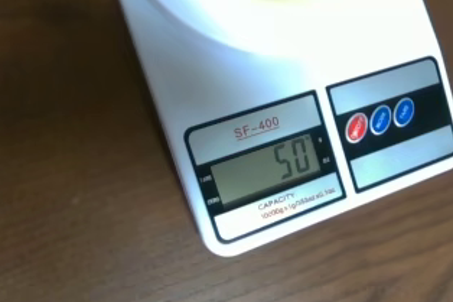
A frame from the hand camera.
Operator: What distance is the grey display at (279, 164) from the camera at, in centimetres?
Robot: 22.2 cm
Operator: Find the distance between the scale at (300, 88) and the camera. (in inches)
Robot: 8.9 in
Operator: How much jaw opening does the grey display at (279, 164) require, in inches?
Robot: 0.7 in
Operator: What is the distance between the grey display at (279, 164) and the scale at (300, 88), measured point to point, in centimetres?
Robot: 3.8 cm
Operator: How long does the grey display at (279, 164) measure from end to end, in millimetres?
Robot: 50 mm
